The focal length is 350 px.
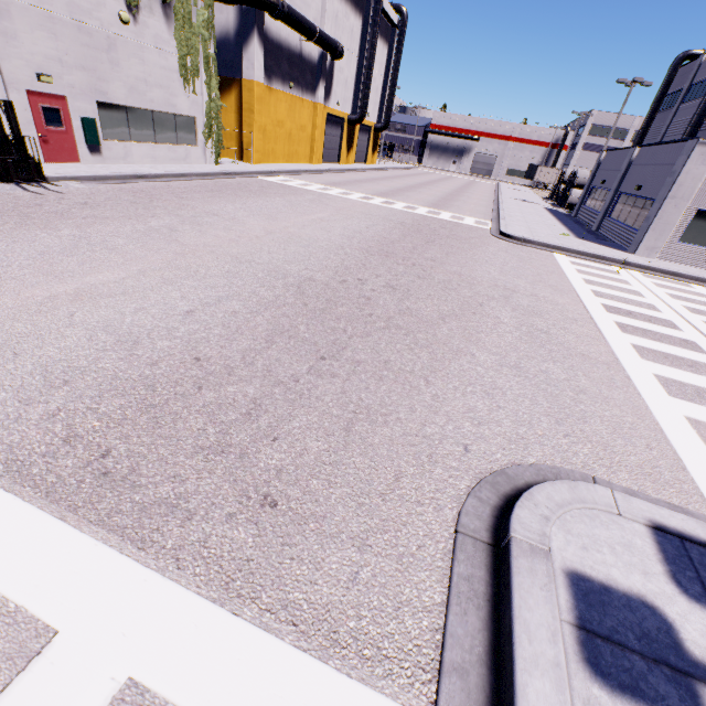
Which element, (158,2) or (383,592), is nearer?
(383,592)

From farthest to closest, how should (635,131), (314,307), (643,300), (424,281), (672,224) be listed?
(635,131), (672,224), (643,300), (424,281), (314,307)

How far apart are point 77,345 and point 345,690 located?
5.06m

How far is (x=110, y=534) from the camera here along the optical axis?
111 inches

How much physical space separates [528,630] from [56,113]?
2070 cm

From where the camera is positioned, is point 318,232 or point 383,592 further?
point 318,232

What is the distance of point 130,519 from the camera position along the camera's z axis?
295cm

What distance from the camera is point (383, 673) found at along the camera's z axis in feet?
7.68

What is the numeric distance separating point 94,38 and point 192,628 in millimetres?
21063

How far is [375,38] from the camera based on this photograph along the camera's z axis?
1388 inches

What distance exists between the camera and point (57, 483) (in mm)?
3113

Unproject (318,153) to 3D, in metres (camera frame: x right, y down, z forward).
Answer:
(-3.39, -19.41, 34.41)

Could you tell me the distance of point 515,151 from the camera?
78688 mm

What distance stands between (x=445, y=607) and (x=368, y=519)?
89 centimetres

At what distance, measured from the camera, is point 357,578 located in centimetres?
282

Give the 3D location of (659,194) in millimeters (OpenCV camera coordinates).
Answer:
(14322, -7406, 16516)

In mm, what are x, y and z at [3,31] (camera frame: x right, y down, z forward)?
(-11699, -10775, 11828)

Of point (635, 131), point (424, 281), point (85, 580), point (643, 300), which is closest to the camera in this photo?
point (85, 580)

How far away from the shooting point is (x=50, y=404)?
3.87 meters

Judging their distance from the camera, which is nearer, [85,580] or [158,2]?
[85,580]

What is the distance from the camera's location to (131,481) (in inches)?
128

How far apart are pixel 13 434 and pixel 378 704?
398 centimetres

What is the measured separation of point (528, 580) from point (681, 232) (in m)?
20.8
